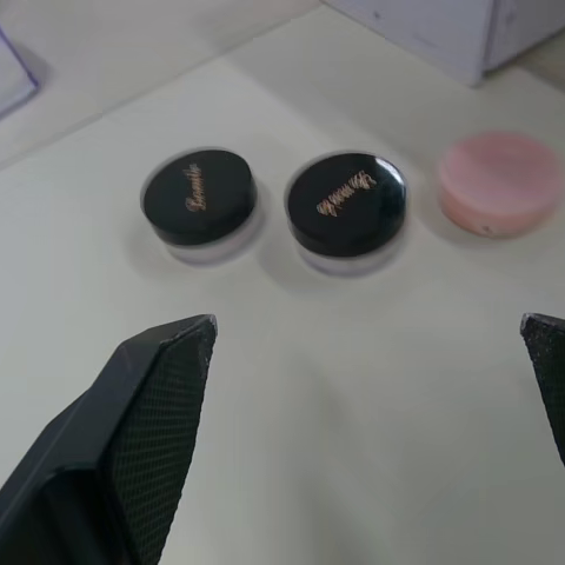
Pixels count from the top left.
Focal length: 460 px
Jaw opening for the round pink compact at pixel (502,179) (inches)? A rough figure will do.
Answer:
About 2 in, judging by the image.
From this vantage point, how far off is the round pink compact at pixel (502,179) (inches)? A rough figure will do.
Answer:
Depth: 8 in.
